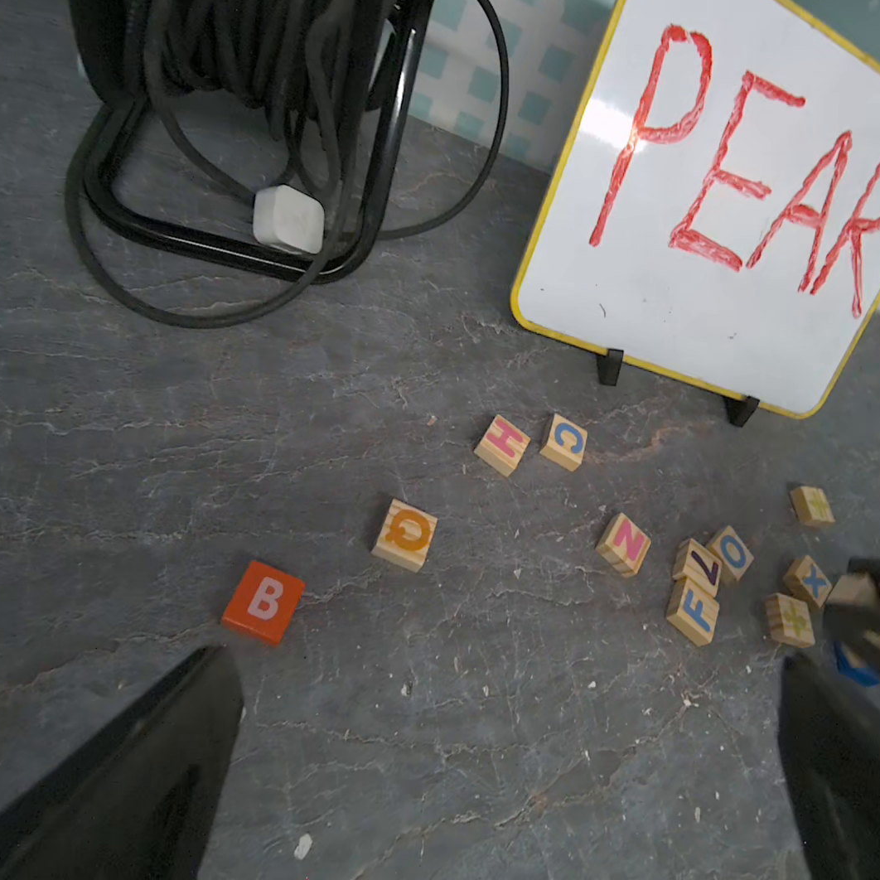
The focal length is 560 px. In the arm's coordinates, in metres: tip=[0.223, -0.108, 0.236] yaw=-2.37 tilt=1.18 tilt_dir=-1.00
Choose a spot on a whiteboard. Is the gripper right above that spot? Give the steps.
Whiteboard: pixel (696, 270)
Where the gripper would land: (286, 779)
Error right in the picture ~ 0.242 m
Error up in the picture ~ 0.330 m
Picture right, in the arm's axes = (cos(yaw), sin(yaw)) = (cos(-2.37), sin(-2.37)) = (-0.717, -0.697)
Picture up, in the arm's axes = (-sin(yaw), cos(yaw)) = (0.697, -0.717)
Move = error right * picture right + error up * picture up = 0.242 * (-0.717, -0.697) + 0.330 * (0.697, -0.717) = (0.056, -0.405) m
Target = tip + move = (0.223, -0.108) + (0.056, -0.405) = (0.279, -0.513) m
Length of the move = sqrt(0.056**2 + (-0.405)**2) = 0.409 m
Lined up (within 0.02 m)? 0.409 >= 0.02, so no
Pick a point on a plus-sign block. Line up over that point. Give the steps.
Plus-sign block: pixel (806, 581)
Where the gripper would land: (286, 779)
Error right in the picture ~ 0.372 m
Error up in the picture ~ 0.131 m
Picture right, in the arm's axes = (cos(yaw), sin(yaw)) = (cos(-2.37), sin(-2.37)) = (-0.717, -0.697)
Picture up, in the arm's axes = (-sin(yaw), cos(yaw)) = (0.697, -0.717)
Move = error right * picture right + error up * picture up = 0.372 * (-0.717, -0.697) + 0.131 * (0.697, -0.717) = (-0.175, -0.353) m
Target = tip + move = (0.223, -0.108) + (-0.175, -0.353) = (0.048, -0.461) m
Length of the move = sqrt((-0.175)**2 + (-0.353)**2) = 0.394 m
Lined up before the move (within 0.02 m)? 0.394 >= 0.02, so no
